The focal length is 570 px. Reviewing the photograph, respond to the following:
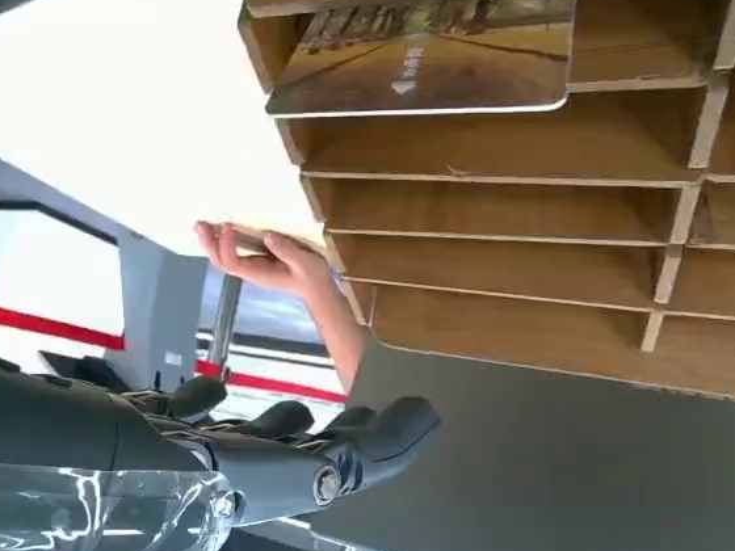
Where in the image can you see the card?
(432,50)

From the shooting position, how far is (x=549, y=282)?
189 mm

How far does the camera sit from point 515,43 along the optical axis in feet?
0.351

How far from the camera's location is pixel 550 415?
29.8 centimetres

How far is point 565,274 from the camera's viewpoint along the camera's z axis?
0.189 m

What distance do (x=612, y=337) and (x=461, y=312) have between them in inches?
2.00

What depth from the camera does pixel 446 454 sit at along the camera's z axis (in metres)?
0.297

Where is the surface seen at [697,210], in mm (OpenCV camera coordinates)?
(86, -17, 161)

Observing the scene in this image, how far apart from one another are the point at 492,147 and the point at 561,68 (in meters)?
0.059

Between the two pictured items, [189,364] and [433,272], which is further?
[189,364]

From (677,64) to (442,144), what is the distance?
5.7 cm

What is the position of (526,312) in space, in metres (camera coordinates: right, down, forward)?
(0.057, 0.014, 0.214)

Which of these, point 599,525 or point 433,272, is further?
point 599,525

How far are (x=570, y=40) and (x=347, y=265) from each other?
0.117 meters

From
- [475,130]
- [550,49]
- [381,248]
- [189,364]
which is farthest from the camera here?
[189,364]

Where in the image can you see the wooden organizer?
[591,236]

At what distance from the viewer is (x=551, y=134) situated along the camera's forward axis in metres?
0.156

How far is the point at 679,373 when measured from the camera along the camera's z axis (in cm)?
19.8

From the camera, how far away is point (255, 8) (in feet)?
0.431
